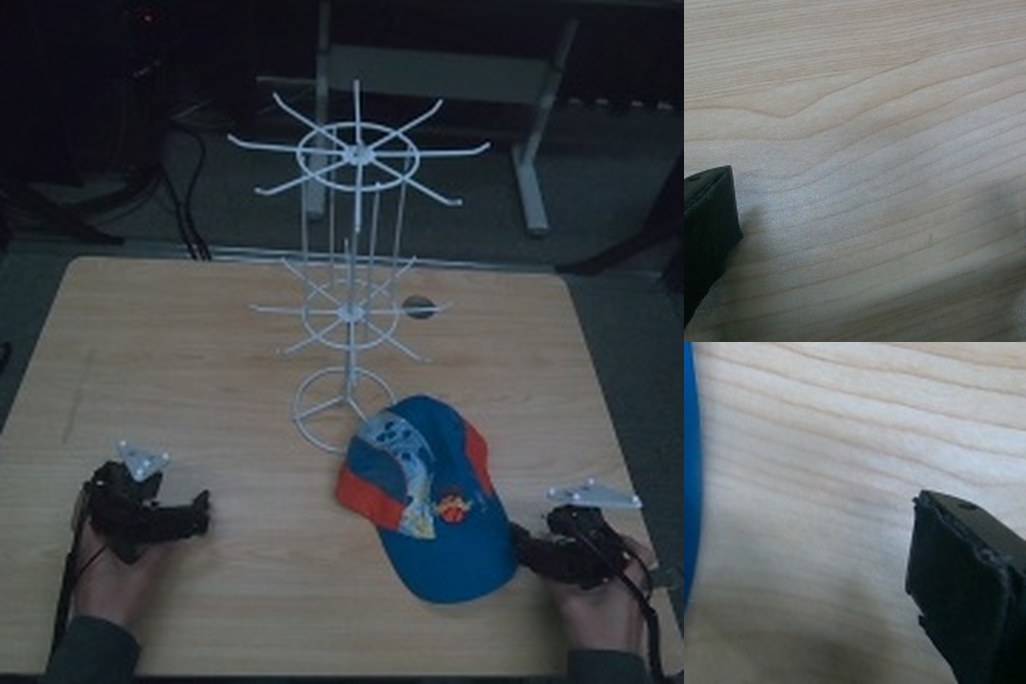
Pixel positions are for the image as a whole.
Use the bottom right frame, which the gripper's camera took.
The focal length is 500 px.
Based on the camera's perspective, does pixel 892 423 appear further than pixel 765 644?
Yes

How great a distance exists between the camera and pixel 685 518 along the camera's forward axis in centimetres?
11.8

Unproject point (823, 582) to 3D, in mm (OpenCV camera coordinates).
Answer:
(-8, 17, 125)

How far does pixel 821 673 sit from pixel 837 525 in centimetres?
3.7

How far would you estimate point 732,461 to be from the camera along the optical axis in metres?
0.129

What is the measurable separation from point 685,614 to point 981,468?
0.088m

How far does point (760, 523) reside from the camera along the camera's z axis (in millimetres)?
126

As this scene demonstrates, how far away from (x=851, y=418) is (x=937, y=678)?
0.232 feet

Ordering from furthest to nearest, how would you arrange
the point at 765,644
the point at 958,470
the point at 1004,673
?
the point at 958,470 > the point at 765,644 > the point at 1004,673

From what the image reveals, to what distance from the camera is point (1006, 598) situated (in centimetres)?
7.5

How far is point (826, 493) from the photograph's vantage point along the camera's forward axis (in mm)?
133

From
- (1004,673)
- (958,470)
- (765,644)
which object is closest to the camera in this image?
(1004,673)

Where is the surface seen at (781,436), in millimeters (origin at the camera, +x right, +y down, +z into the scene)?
(-21, -21, 135)

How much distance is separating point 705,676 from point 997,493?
0.090m

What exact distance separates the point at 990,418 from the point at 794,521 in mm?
65

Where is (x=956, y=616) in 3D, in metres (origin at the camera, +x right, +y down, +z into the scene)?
(0.016, 0.017, 0.087)

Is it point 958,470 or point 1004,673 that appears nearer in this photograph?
point 1004,673

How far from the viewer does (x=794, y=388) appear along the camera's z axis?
0.464ft

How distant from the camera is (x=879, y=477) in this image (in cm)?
13.8

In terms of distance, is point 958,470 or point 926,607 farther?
point 958,470

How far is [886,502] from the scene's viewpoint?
13.6 centimetres

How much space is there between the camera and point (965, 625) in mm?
84
